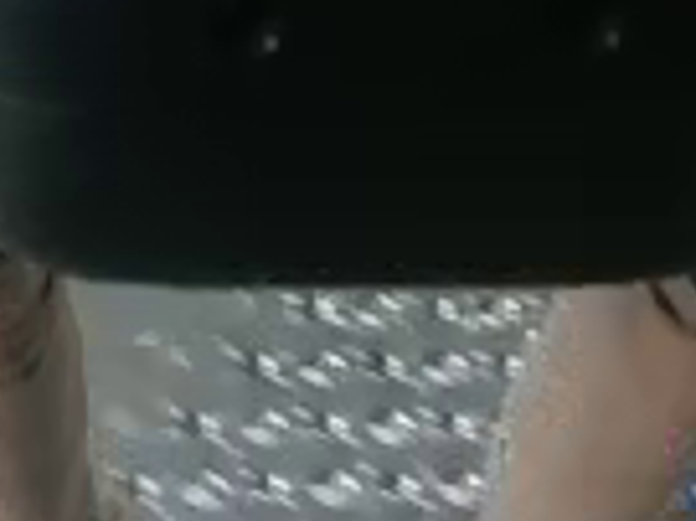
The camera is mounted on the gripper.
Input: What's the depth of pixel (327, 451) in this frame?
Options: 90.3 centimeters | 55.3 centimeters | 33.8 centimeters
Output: 33.8 centimeters
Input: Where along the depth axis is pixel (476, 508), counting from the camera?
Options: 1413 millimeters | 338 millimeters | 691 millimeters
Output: 338 millimeters
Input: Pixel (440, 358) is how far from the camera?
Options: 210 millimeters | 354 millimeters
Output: 354 millimeters
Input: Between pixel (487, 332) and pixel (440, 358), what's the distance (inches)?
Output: 0.5 inches.
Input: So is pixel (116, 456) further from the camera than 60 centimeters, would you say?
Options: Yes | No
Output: No
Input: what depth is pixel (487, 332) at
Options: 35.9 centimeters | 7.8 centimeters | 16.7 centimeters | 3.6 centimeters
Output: 35.9 centimeters
